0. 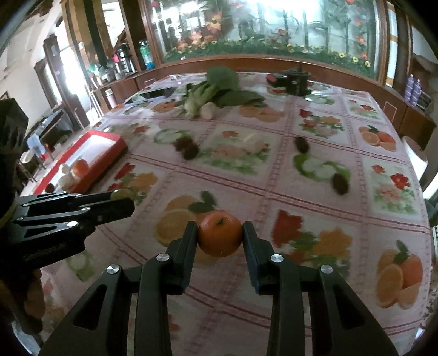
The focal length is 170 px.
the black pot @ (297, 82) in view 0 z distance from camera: 32 centimeters
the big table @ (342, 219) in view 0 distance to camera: 14 centimeters
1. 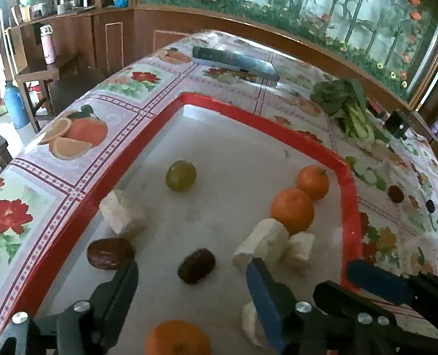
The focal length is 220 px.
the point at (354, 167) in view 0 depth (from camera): 18 centimeters
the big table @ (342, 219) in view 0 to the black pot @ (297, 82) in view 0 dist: 33 centimeters
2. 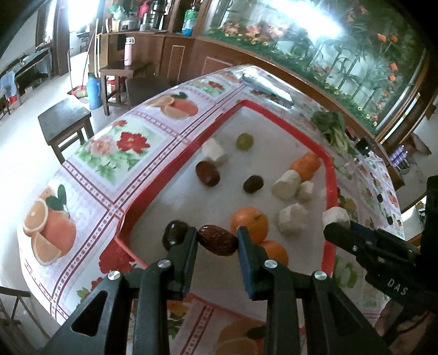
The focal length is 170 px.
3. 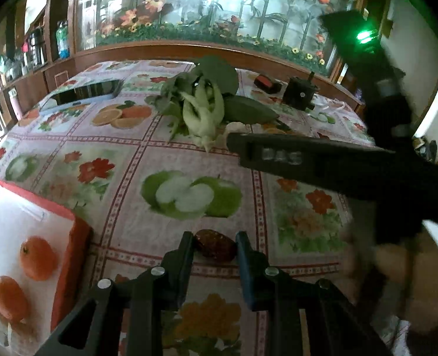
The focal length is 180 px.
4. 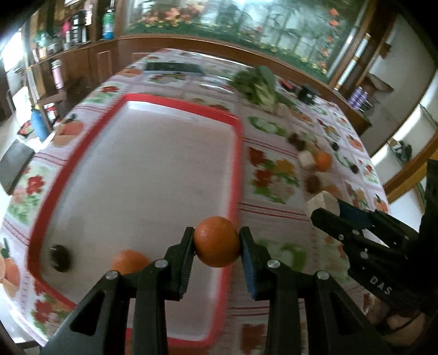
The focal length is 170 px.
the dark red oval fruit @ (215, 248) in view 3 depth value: 11 centimeters
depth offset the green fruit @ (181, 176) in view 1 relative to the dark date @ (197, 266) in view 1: 4 centimeters
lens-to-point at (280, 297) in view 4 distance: 5 centimeters
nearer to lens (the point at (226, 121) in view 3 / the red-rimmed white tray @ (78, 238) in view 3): The red-rimmed white tray @ (78, 238) in view 3
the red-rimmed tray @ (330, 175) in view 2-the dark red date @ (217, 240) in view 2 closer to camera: The dark red date
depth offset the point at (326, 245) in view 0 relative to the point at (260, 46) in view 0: -76 centimeters
